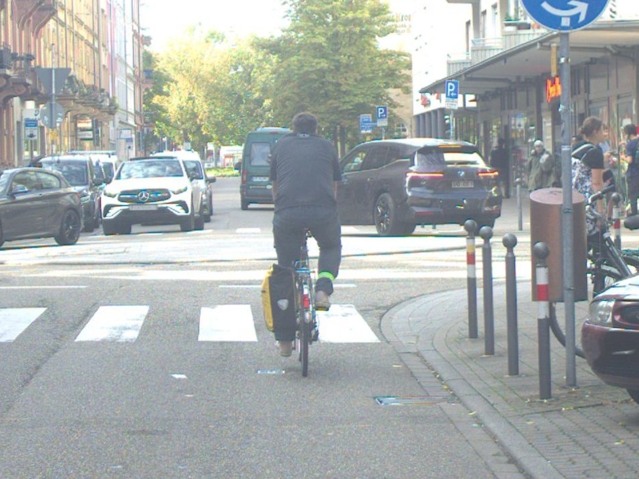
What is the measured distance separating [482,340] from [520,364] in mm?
1919

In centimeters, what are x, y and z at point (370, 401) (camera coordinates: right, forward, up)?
(32, 1480, -102)

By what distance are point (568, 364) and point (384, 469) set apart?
16.6 ft

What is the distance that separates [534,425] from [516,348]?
4.37m

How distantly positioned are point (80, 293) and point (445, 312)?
482 cm

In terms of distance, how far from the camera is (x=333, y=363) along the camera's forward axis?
17278 millimetres

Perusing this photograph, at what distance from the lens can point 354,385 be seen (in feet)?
51.5

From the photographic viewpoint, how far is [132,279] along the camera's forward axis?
89.4ft

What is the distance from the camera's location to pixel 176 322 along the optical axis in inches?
823

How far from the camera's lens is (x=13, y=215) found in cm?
3859

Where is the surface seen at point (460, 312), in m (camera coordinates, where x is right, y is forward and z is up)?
(1.32, 21.78, -0.68)

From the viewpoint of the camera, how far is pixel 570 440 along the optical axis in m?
12.5

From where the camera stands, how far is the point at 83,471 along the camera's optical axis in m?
11.5

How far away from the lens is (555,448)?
1220 cm

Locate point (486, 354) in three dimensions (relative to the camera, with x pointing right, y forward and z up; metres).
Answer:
(1.24, 17.36, -0.85)

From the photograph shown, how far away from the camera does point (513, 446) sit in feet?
40.7

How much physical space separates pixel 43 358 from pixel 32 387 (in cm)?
219
